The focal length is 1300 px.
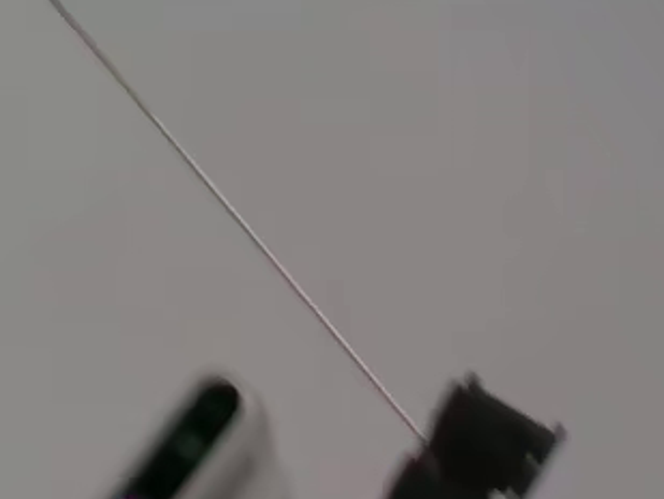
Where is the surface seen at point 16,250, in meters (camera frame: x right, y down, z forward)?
(-0.183, 0.001, 0.783)

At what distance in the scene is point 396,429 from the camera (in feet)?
2.52

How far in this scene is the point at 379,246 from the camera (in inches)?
30.47

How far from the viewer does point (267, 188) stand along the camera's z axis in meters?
0.78

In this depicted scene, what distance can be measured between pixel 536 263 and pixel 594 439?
0.364ft

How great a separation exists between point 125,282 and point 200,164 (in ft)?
0.27

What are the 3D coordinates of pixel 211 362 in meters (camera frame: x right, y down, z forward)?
(-0.070, 0.066, 0.772)

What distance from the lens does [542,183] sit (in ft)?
2.53

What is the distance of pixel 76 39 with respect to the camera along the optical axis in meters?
0.79

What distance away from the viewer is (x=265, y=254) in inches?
30.59

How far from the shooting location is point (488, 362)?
767mm

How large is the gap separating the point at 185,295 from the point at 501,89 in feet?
0.74

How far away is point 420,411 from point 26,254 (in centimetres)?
24.8

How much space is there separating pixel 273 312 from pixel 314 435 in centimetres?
7.6

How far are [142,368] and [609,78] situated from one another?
326 millimetres

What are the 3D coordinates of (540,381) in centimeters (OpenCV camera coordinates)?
(12.4, 7.9, 76.6)

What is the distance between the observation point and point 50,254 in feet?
2.57

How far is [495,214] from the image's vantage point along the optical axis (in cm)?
77.3
